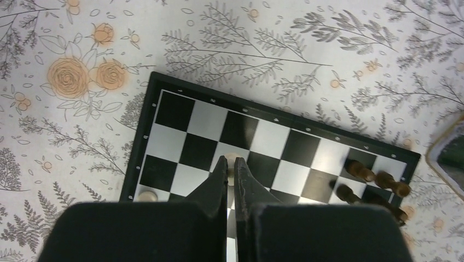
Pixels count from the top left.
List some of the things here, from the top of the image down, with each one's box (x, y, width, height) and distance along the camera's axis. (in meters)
black and white chessboard: [120, 73, 300, 133], 0.225 m
brown chess piece: [346, 160, 29, 22], 0.235 m
brown chess piece: [375, 171, 36, 27], 0.235 m

